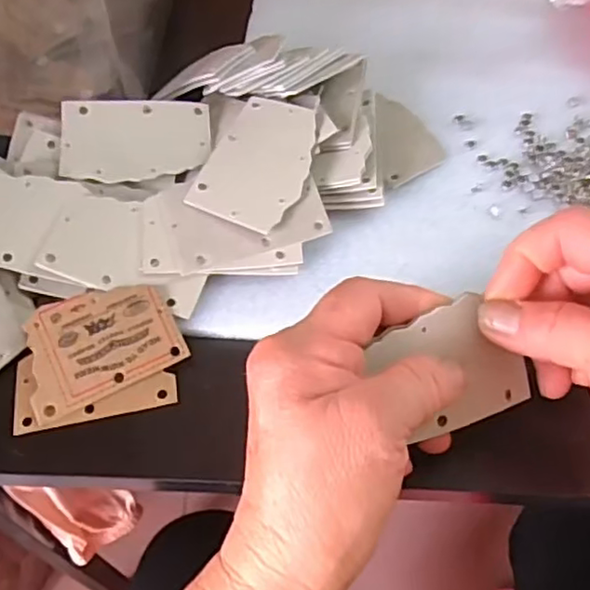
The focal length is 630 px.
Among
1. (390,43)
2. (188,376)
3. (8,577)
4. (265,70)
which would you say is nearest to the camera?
(188,376)

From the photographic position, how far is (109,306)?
32.7 centimetres

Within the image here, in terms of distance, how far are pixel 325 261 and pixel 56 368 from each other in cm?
15.0

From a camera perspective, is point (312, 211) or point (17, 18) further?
point (17, 18)

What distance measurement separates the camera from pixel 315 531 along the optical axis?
0.693 ft

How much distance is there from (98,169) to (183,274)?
0.082 m

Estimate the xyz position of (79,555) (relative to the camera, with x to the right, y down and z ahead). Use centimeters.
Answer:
(-22.7, 27.4, 66.5)

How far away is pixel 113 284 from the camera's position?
331 mm

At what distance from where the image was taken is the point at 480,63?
1.451 ft

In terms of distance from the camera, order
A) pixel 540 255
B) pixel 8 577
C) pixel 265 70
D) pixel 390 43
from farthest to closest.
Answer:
pixel 8 577
pixel 390 43
pixel 265 70
pixel 540 255

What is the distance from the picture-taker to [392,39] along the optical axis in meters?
0.466

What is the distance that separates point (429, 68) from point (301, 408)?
1.024 feet

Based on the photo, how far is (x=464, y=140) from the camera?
0.395 metres

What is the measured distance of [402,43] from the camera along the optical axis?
46.2cm

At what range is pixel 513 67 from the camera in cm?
43.8

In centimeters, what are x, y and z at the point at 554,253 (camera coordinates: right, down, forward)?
(10.1, -1.6, 24.7)

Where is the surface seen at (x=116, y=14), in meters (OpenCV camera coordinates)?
(-0.120, -0.189, 0.425)

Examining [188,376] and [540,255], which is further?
[188,376]

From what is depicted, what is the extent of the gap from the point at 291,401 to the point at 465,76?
310 mm

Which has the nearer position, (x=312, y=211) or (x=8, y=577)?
(x=312, y=211)

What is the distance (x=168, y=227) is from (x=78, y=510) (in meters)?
0.413

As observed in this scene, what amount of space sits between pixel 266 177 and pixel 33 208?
126 millimetres

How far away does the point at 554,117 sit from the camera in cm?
40.4
